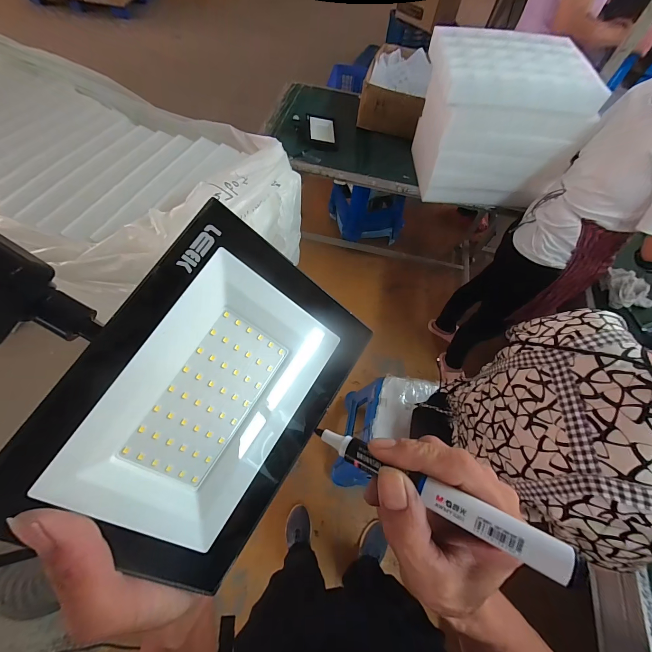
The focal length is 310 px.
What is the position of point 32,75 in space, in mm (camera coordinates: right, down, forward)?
(-950, -809, 988)

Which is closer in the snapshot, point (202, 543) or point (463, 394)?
point (202, 543)

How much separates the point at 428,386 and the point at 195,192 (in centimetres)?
86.9

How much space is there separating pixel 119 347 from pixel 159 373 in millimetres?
25

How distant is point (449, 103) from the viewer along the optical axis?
0.842m

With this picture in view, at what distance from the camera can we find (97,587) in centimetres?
13.8

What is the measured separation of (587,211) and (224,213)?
103.2 centimetres

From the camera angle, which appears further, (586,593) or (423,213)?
(423,213)

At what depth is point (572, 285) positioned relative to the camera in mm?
958

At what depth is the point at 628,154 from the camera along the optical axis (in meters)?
0.728

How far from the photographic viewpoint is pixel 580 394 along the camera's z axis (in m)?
0.481

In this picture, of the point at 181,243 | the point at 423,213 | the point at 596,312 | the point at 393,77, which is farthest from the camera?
the point at 423,213

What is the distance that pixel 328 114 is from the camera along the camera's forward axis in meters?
1.386

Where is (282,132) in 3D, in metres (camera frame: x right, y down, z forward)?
(-0.180, -0.795, 1.256)

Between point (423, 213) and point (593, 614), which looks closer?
point (593, 614)

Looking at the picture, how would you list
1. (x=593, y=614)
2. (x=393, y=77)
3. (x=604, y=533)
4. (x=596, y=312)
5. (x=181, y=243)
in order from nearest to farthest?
(x=181, y=243), (x=604, y=533), (x=596, y=312), (x=593, y=614), (x=393, y=77)

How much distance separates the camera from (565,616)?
0.720 m

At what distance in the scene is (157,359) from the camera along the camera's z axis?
0.163 meters

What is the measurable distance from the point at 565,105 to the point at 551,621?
4.388ft

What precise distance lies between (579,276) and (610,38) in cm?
103.6

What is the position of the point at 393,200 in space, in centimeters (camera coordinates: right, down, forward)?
(41.4, -76.9, 187.4)

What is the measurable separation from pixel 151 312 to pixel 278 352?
7.6 centimetres

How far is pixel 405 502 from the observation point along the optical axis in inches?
5.94
